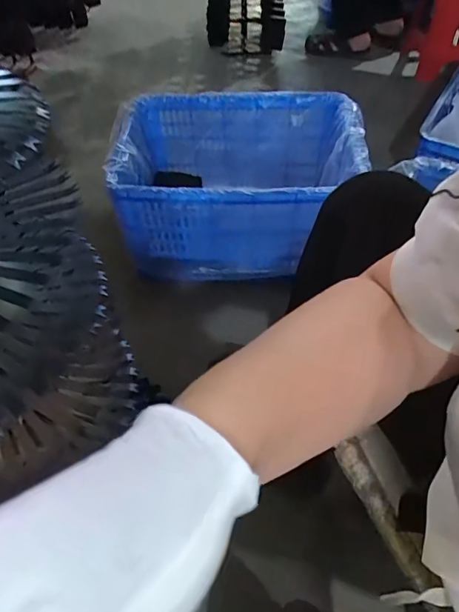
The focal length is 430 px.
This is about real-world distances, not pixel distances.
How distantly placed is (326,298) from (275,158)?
2.916 ft

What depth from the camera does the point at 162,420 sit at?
0.146m

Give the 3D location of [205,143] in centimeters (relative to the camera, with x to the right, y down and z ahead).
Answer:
(-6.0, -40.4, 107.5)

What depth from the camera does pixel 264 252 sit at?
0.869 meters

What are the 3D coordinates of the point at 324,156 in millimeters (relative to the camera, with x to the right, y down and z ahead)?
(231, -362, 1047)

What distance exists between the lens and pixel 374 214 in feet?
1.703

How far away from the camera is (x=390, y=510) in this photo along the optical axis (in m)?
0.482

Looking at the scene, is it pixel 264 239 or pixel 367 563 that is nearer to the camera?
pixel 367 563

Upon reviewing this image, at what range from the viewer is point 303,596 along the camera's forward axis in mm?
616

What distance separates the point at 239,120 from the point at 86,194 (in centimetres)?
58.6

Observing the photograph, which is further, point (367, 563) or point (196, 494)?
point (367, 563)

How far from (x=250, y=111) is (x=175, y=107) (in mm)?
172

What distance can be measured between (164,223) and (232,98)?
0.371 m

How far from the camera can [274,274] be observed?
918 millimetres

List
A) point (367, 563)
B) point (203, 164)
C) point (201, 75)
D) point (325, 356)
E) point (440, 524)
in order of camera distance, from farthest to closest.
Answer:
point (201, 75) → point (203, 164) → point (367, 563) → point (440, 524) → point (325, 356)

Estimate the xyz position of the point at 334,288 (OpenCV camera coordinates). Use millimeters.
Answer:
(72, -12, 297)

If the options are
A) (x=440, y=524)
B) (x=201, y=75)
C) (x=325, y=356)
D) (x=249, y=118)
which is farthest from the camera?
(x=201, y=75)

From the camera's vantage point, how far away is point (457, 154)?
1.019 m

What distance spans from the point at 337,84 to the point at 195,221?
4.468 ft

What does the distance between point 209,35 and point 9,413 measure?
167.9cm

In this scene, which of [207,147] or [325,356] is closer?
[325,356]

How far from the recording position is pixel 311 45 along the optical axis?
1672 mm

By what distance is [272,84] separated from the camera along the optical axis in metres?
1.708
